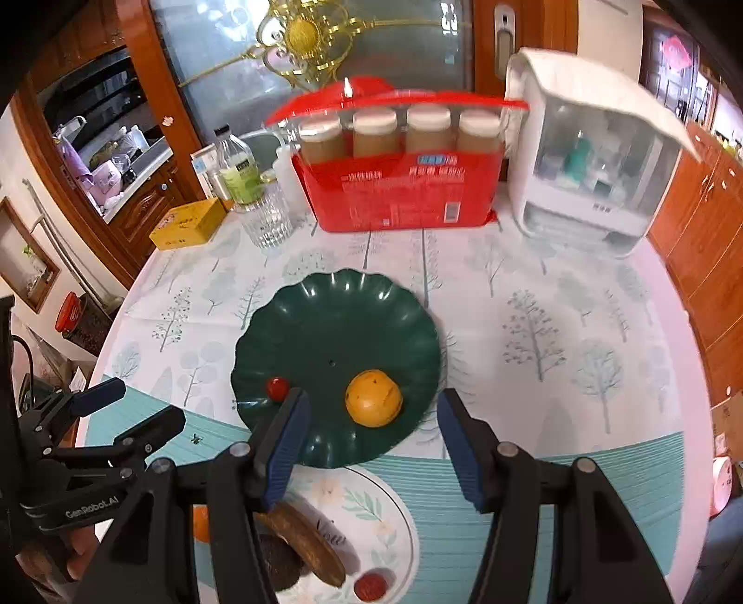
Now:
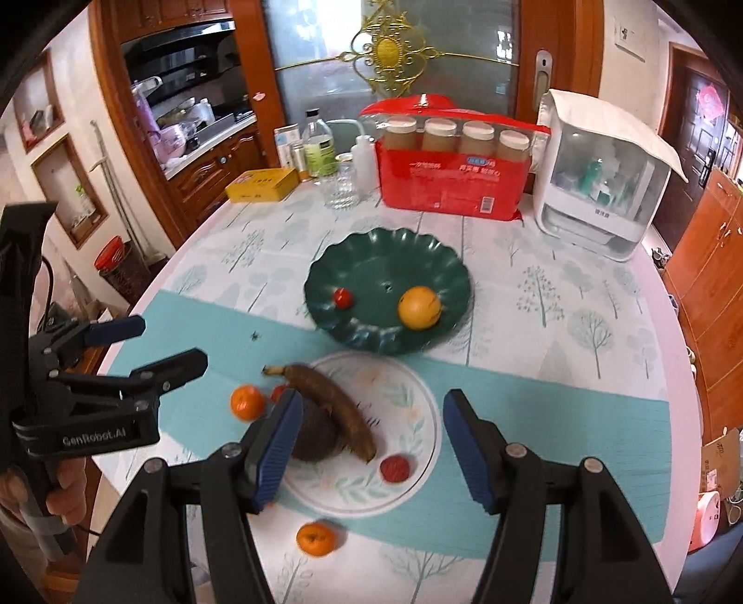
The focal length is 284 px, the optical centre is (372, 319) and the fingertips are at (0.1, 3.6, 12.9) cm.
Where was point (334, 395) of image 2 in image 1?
[286, 525]
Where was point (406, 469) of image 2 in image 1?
[383, 585]
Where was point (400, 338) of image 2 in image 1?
[355, 444]
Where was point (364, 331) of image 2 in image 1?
[309, 442]
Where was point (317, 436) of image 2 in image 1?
[277, 576]
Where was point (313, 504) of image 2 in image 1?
out of view
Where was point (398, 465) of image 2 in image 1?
[374, 583]
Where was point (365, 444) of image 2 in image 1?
[331, 576]
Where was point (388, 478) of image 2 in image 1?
[364, 597]
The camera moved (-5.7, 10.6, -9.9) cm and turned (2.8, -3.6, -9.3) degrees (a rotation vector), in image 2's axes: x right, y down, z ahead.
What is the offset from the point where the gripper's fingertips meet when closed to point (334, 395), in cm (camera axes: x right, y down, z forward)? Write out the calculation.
Same point in image 1: (286, 525)
Lens distortion: too large to triangulate
Depth: about 30.1 cm
Right of the camera: about -4.2 cm
Down from the camera: about 8.3 cm
From the fingertips = (right, down, depth) - fingertips = (-4.2, 8.3, 30.1) - (0.1, 3.6, 12.9) = (-4.3, 4.7, 17.2) cm
Would closing now pinch that exact spot? no
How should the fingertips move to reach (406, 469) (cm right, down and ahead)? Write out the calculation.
Same point in image 1: (383, 585)
Lens distortion: too large to triangulate
Depth: about 25.7 cm
Right of the camera: about 3.4 cm
Down from the camera: about 15.2 cm
From the fingertips = (right, down, depth) - fingertips = (3.4, 15.2, 25.7) - (0.1, 3.6, 12.9) = (3.3, 11.6, 12.8) cm
Would closing now pinch that exact spot? no
